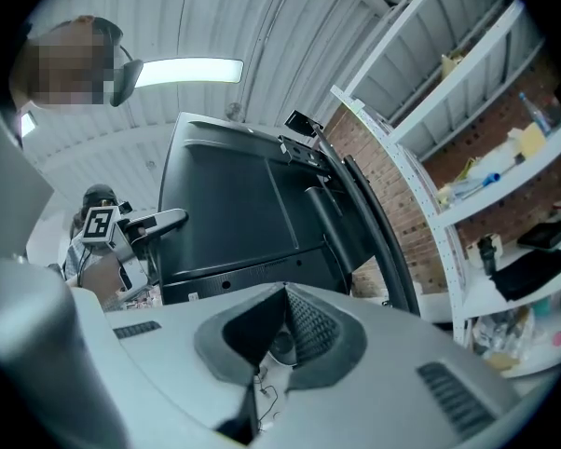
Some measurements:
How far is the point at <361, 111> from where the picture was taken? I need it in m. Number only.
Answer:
0.56
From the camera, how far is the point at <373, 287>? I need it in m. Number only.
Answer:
1.36
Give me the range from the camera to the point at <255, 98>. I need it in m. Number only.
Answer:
1.31
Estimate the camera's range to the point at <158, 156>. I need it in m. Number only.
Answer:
1.57
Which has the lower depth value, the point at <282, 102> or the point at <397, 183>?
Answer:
point at <397, 183>
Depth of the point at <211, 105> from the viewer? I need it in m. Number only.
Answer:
1.23
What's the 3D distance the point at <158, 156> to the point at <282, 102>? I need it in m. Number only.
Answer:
1.91
